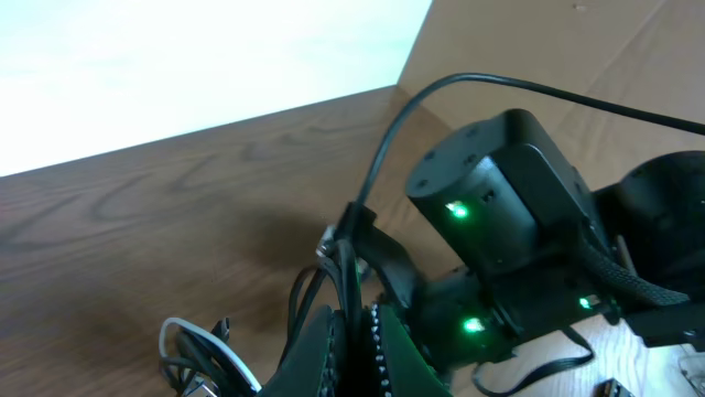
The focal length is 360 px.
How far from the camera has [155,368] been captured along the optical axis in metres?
0.363

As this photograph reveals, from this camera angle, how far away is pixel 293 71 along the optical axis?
68.6cm

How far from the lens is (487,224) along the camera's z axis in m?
0.165

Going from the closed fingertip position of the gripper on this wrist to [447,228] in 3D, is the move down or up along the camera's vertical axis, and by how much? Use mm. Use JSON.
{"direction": "up", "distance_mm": 20}

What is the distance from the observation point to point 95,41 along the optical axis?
1.368 ft

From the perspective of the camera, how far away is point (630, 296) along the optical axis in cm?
15.7

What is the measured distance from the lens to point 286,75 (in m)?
0.683

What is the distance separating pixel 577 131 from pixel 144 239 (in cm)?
82.9

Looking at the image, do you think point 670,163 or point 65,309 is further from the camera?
point 65,309

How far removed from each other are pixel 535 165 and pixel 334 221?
1.479 ft

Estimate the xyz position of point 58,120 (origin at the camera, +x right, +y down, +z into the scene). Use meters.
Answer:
(-0.374, -0.099, 0.447)

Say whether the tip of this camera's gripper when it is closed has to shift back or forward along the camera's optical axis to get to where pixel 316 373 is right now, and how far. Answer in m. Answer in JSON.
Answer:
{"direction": "back", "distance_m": 0.033}

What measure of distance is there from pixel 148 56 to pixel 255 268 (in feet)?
1.035

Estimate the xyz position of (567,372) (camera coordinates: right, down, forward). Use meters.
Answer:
(0.326, 0.265, 0.543)

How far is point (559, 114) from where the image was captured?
0.772m

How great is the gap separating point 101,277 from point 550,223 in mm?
456

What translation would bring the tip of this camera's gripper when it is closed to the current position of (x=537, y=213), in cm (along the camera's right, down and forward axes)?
(8.4, -2.7, 6.8)

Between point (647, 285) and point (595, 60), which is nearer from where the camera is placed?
point (647, 285)

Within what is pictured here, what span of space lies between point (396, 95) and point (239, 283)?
2.297 feet

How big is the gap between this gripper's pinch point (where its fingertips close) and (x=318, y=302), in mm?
399

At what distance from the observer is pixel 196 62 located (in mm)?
529

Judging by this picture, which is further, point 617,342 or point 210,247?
point 617,342

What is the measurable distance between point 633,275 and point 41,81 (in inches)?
22.37

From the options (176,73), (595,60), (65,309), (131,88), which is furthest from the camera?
(595,60)

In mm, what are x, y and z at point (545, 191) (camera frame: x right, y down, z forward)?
(84, -3, 156)

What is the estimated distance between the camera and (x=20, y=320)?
352 millimetres

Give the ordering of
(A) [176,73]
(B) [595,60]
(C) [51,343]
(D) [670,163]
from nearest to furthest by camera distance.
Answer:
(D) [670,163] < (C) [51,343] < (A) [176,73] < (B) [595,60]
